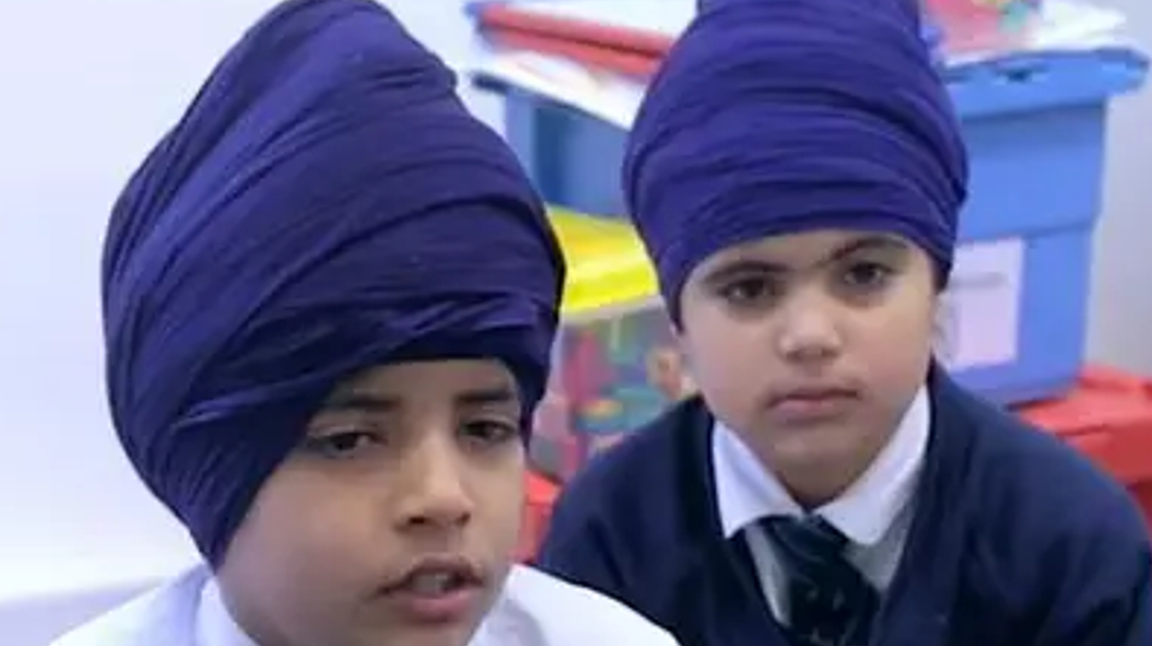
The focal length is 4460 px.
Looking from the camera, how much further away is the blue plastic crate at (1007, 197) than point (308, 191) (m)? Tell me briefly.
=> Something like 0.81 m.
What's the camera depth reading for the child in navy sweater at (864, 553) (m)? Tell me briefly.
=> Approximately 2.42 m.
Compute the depth of point (407, 261) in camera coordinates. (Unit: m) Tell me briefly.
=> The depth is 2.07 m.
Point (688, 197) nearer to the lens than the red plastic crate at (1144, 460)? Reply YES or NO.
=> YES.
I'd like the distance from the camera to point (364, 635). (Unit: m) Tell me briefly.
=> It's roughly 2.09 m from the lens.
